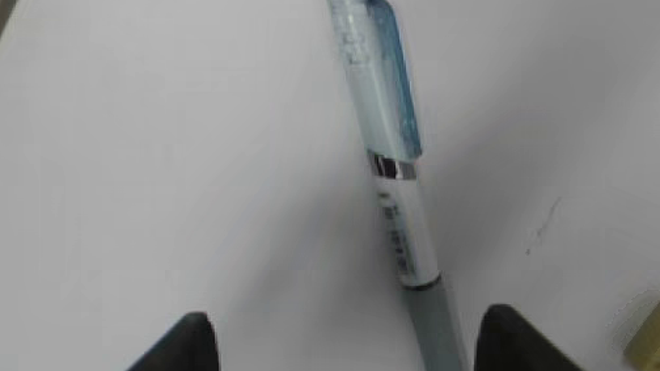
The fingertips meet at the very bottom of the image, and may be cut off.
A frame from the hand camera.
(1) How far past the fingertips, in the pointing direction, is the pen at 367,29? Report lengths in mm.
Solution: 63 millimeters
